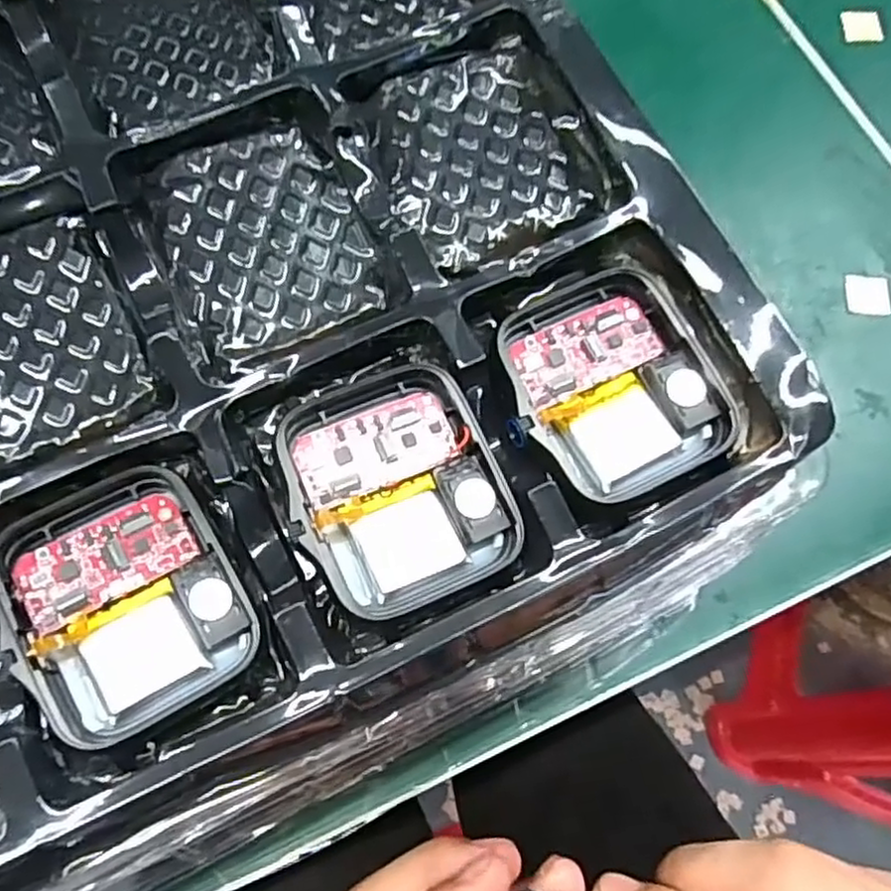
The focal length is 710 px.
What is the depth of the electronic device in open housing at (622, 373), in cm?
13.7
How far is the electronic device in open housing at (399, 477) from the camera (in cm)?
13.0
